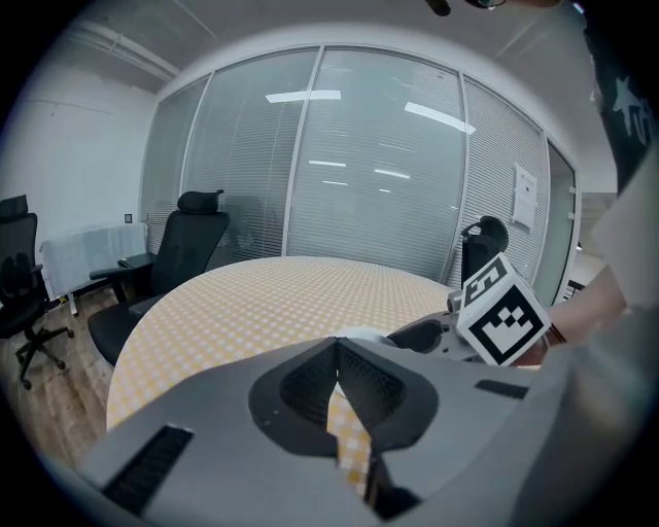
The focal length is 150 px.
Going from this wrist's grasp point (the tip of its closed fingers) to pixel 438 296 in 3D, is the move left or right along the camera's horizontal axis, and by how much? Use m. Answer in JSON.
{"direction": "right", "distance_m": 0.378}

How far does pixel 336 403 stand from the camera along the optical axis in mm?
141

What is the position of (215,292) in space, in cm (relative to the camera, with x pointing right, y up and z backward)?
(-27.8, -7.4, -32.1)

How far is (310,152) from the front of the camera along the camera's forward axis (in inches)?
32.59

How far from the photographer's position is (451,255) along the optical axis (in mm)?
865

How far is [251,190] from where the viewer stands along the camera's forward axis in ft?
3.039

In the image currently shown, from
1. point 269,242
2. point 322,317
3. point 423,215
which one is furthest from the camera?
point 269,242

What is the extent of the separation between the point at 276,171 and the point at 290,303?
0.897 m

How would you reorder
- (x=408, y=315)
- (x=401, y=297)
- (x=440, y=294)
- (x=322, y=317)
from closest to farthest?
(x=322, y=317) → (x=408, y=315) → (x=401, y=297) → (x=440, y=294)

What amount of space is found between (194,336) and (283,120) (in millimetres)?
1208

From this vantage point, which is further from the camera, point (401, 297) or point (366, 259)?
point (366, 259)

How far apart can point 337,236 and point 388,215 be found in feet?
1.090

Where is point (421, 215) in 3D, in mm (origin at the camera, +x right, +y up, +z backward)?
(545, 283, -845)

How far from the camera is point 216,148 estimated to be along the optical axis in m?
0.868

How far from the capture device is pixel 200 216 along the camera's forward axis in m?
0.719

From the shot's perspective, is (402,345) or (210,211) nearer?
(402,345)

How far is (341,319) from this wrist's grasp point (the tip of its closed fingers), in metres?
0.211

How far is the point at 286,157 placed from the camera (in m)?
0.849

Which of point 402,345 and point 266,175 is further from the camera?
point 266,175

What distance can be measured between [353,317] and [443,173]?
1.025 m

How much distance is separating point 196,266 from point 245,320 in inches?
26.92

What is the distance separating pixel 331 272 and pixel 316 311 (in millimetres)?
280

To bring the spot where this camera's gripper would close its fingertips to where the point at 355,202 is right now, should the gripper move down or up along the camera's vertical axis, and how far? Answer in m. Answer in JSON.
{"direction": "up", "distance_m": 0.407}

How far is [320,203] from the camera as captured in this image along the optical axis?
0.899 meters

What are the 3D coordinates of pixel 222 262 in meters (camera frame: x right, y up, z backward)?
(-0.858, -0.005, -1.087)

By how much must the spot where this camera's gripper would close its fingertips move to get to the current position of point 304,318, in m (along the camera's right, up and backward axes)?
(-0.062, -0.058, -0.186)

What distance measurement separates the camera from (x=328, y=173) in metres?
0.850
